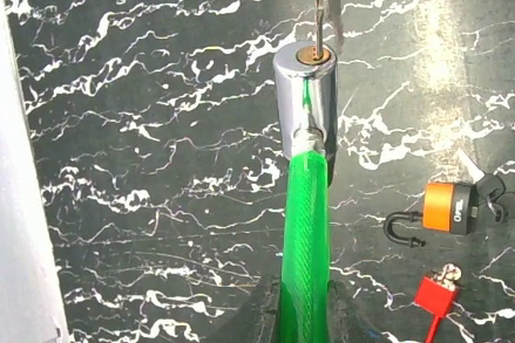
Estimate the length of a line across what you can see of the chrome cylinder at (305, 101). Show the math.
Actual size ~ 1.9 cm
Edge pixels: (278, 102), (335, 101)
Size in the image = sqrt((335 - 278)**2 + (102 - 101)**2) = 57 px
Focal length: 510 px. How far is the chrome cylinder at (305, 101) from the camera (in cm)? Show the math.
Distance = focal length * actual size / size in the image = 510 * 1.9 / 57 = 17.0 cm
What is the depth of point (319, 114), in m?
0.17
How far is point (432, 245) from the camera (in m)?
0.49
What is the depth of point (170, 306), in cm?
64.8
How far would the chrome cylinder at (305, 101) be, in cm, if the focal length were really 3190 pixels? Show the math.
Distance = focal length * actual size / size in the image = 3190 * 1.9 / 57 = 106.3 cm
